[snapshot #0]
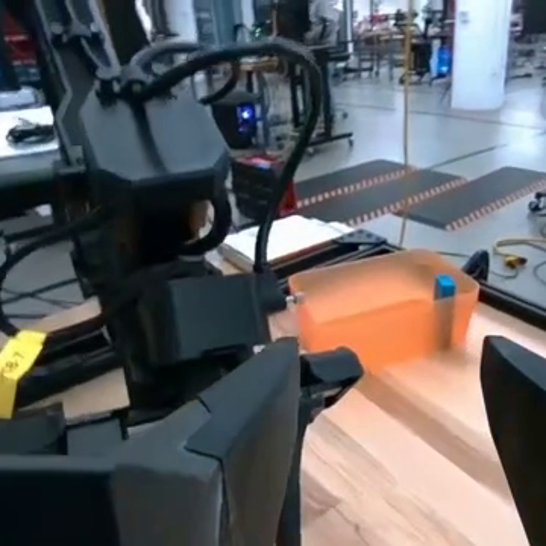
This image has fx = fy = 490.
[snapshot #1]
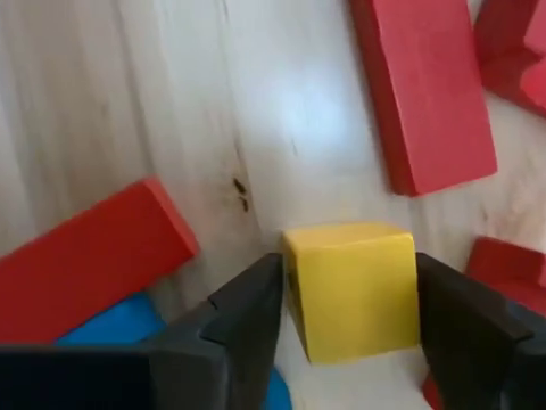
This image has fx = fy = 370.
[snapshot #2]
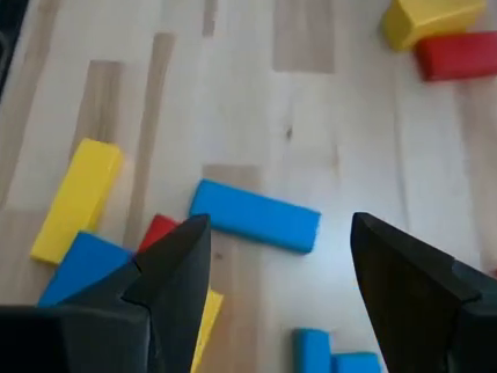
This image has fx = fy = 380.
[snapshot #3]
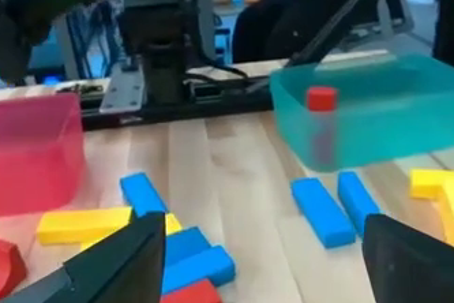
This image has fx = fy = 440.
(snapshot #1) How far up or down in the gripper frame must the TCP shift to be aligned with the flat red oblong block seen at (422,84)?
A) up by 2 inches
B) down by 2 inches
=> A
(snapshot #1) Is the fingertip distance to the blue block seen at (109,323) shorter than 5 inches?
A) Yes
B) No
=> A
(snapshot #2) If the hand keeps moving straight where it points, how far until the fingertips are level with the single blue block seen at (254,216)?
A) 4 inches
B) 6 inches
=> A
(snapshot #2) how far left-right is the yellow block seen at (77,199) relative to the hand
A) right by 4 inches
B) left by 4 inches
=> B
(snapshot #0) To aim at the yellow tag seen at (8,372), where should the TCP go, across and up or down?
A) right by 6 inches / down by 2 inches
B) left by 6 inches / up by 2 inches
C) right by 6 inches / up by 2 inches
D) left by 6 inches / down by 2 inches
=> D
